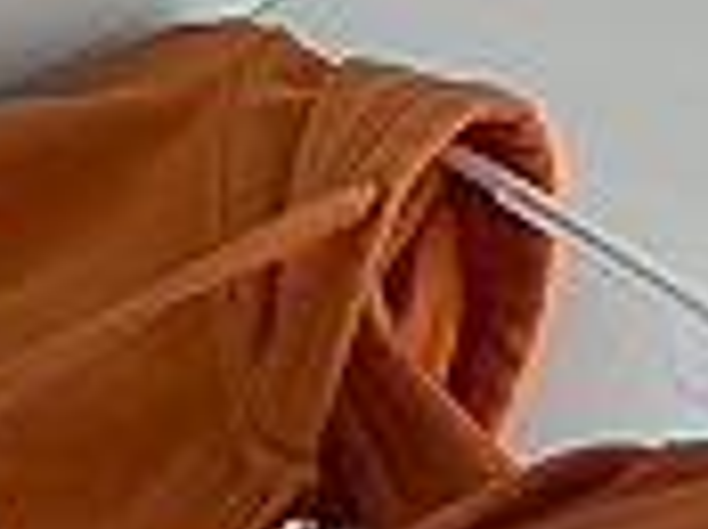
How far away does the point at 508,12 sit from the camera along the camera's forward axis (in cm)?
29.9

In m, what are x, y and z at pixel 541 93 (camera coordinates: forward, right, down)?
(0.288, 0.076, -0.070)

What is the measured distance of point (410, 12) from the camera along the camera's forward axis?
0.309 m

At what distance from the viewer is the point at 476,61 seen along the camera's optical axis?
297mm

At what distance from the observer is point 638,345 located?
263 millimetres

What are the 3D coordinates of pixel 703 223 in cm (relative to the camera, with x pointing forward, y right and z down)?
(26.1, 13.2, -1.5)

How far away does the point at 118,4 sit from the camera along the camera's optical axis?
0.288m

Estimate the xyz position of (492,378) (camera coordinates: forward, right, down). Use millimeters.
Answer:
(255, 49, 40)

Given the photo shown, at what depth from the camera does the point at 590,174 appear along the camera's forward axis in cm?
27.6

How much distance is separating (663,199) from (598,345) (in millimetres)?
62

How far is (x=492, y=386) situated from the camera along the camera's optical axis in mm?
256

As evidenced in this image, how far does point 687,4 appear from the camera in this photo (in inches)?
11.06

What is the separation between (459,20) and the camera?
303 millimetres
